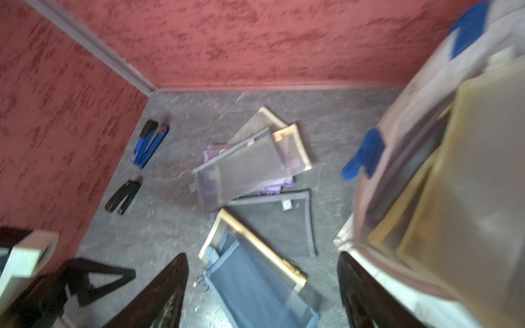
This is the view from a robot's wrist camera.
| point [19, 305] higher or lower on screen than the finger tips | lower |
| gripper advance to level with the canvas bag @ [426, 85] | 0.137 metres |
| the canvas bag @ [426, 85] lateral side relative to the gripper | right |
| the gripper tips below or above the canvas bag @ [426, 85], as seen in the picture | below |
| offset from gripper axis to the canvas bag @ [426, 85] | right: 0.168 metres / up: 0.069 metres |
